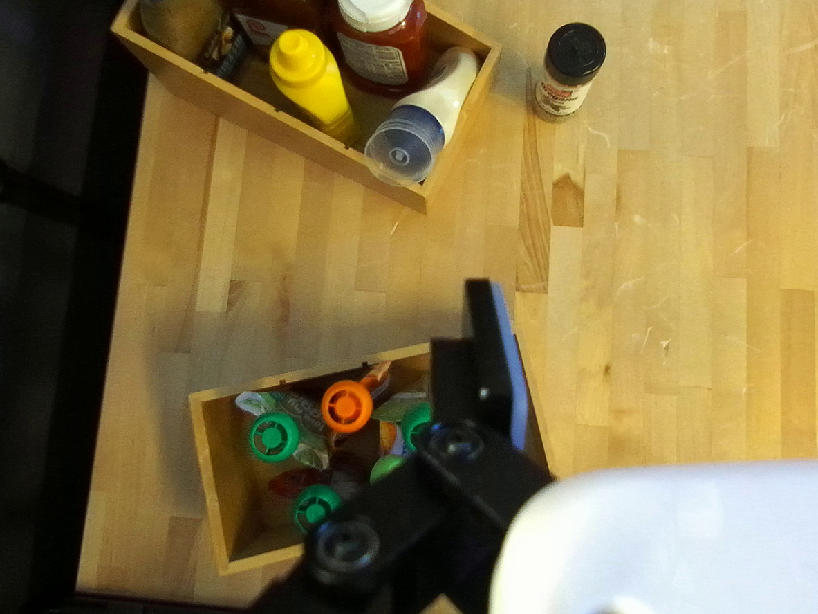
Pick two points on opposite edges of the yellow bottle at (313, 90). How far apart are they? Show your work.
Actual size ≈ 3.9 cm
Opposite edges: (297, 104), (338, 70)
Apparent size = √((338 − 297)² + (104 − 70)²) = 53 px
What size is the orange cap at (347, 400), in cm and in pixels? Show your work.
Actual size ≈ 3.3 cm
Opposite edges: (347, 380), (347, 432)
Apparent size = 432 − 380 = 52 px
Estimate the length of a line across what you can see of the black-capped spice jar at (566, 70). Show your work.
Actual size ≈ 4.0 cm
Opposite edges: (544, 61), (591, 82)
Apparent size = √((591 − 544)² + (82 − 61)²) = 51 px
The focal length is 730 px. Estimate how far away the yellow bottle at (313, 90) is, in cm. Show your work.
Depth = focal length × actual size / apparent size = 730 × 3.9 / 53 = 53.7 cm
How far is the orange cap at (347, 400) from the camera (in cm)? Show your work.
Depth = focal length × actual size / apparent size = 730 × 3.3 / 52 = 46.3 cm
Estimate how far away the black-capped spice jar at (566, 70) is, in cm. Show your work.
Depth = focal length × actual size / apparent size = 730 × 4.0 / 51 = 57.3 cm
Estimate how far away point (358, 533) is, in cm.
9.6
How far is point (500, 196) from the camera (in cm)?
64.8
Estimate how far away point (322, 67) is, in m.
0.527
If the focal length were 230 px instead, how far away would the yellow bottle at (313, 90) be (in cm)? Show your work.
Depth = focal length × actual size / apparent size = 230 × 3.9 / 53 = 16.9 cm
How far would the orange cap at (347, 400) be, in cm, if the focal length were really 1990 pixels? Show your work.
Depth = focal length × actual size / apparent size = 1990 × 3.3 / 52 = 126.3 cm
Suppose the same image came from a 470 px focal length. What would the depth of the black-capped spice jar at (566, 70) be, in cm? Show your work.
Depth = focal length × actual size / apparent size = 470 × 4.0 / 51 = 36.9 cm
